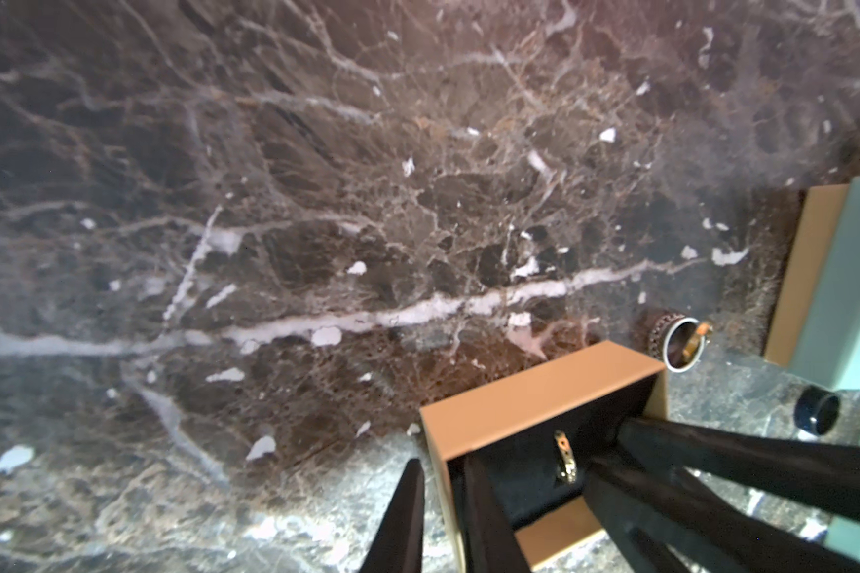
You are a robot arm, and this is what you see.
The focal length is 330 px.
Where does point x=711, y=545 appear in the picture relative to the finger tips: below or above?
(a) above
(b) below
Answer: (b) below
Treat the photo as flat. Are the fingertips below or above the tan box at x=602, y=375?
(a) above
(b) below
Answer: (b) below
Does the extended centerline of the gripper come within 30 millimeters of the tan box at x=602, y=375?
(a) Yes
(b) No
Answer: (b) No
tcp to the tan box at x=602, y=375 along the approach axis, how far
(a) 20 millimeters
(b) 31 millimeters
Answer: (a) 20 millimeters
